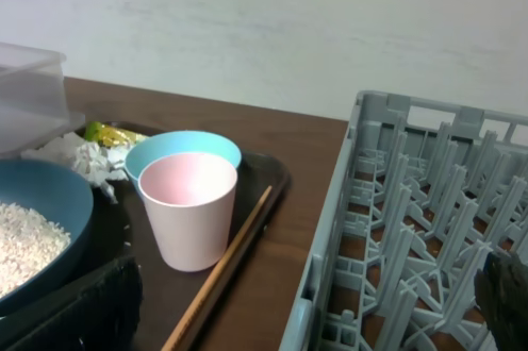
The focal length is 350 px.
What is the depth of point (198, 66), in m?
0.62
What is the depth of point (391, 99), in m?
0.47
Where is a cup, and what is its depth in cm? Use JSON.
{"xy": [186, 181], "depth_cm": 30.5}
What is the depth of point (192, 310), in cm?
25.7
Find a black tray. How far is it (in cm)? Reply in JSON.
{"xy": [172, 286], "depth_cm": 28.0}
